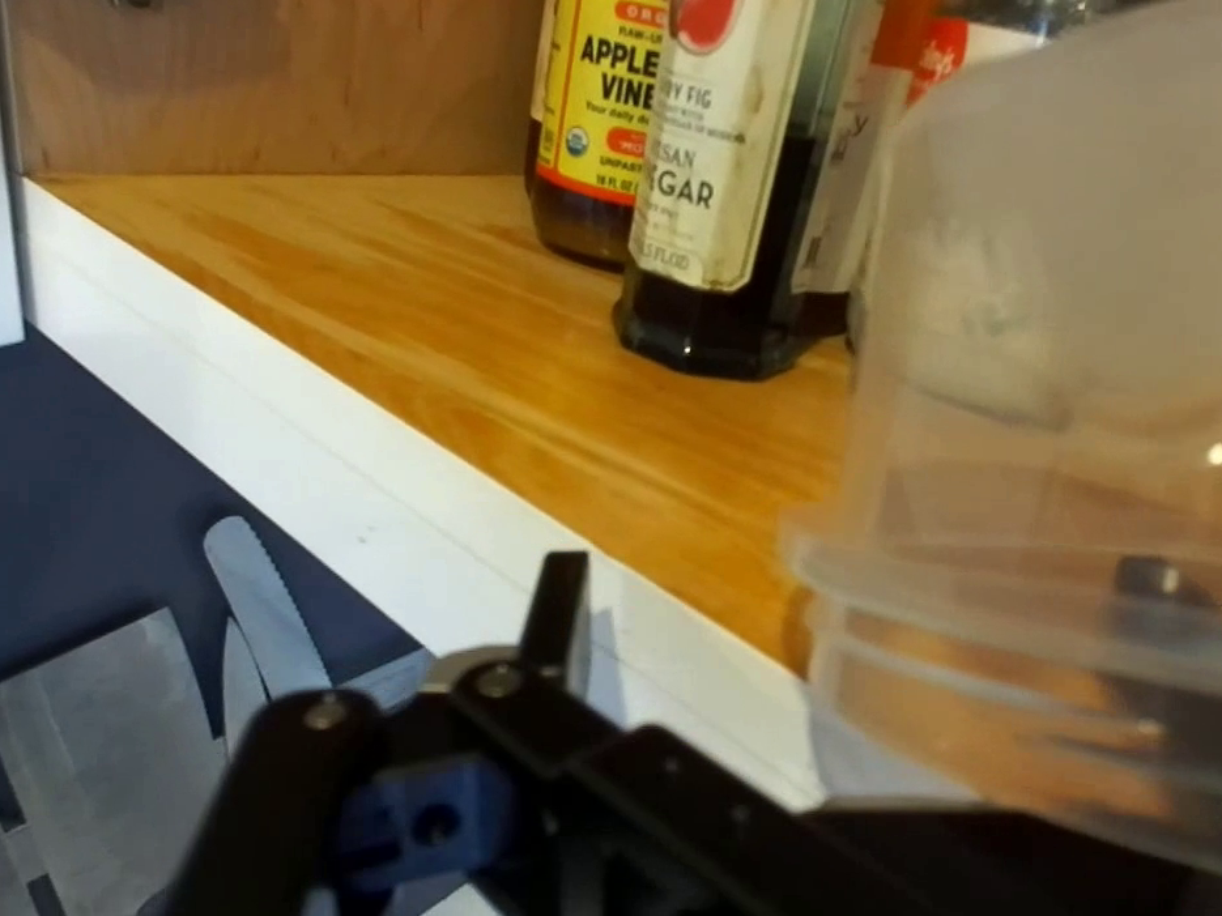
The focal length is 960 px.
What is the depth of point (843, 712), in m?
0.15
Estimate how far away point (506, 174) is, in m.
0.45
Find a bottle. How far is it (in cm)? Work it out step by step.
Position in the image: (752, 76)
Edges: (647, 162), (812, 192)
Span in pixels = sqrt((812 - 647)^2 + (192 - 162)^2) = 168 px
True span ≈ 4.3 cm
Distance = focal length * true span / span in pixels = 960 * 4.3 / 168 = 24.6 cm
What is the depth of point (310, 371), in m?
0.22
